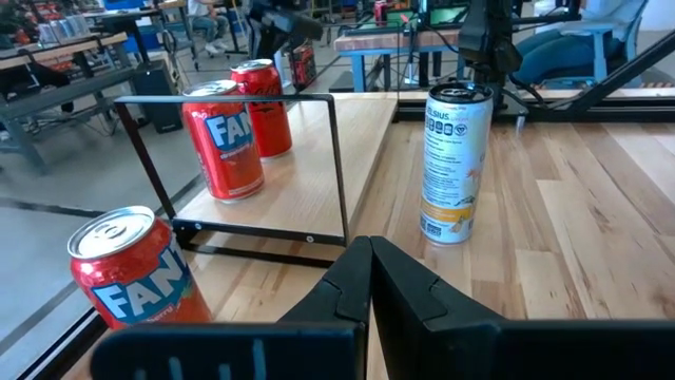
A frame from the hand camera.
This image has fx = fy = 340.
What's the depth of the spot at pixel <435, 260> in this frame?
~34.6 cm.

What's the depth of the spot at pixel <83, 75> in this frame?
~339.1 cm.

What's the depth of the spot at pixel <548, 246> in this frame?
~34.5 cm.

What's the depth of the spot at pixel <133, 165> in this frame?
~278.4 cm.

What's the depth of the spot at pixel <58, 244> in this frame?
~194.9 cm.

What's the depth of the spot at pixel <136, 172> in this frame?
~265.9 cm.

